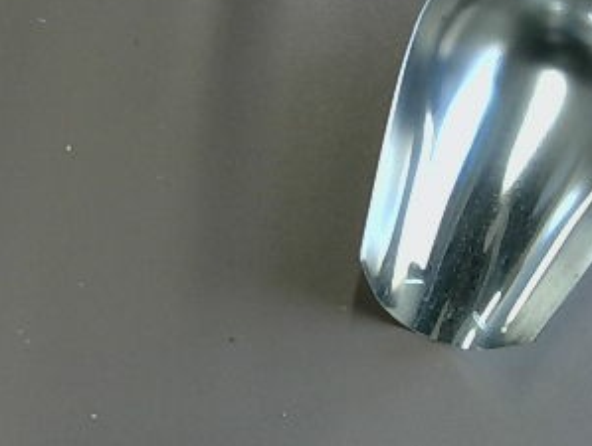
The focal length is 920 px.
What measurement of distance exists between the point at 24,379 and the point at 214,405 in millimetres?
71

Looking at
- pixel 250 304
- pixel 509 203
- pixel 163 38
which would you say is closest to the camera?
pixel 509 203

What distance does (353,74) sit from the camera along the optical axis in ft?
1.16

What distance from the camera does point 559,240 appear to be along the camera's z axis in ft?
1.02

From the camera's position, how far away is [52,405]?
13.12 inches

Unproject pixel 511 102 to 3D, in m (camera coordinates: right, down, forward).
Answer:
(0.076, -0.043, 0.323)

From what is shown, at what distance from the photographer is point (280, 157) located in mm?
347

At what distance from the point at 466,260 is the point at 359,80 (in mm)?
83

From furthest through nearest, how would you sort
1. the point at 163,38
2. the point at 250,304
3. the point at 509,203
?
the point at 163,38, the point at 250,304, the point at 509,203

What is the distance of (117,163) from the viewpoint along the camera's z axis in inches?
13.77

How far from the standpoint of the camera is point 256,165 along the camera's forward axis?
34.7 cm

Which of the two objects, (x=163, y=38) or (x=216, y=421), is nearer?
(x=216, y=421)

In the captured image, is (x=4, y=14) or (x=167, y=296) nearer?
(x=167, y=296)

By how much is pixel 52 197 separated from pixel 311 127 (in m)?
0.10

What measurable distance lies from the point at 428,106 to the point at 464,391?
102 millimetres

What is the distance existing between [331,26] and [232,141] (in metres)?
0.06

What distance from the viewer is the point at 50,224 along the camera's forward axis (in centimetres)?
34.6

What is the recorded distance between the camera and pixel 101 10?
0.36 meters

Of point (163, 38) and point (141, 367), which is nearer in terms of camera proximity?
point (141, 367)

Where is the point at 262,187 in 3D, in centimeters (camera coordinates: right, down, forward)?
(-1.3, -1.3, 34.5)

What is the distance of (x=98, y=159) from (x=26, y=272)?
0.05m

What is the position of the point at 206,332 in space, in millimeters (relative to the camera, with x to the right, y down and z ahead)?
(-33, 40, 336)

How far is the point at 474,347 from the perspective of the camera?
31.4 cm
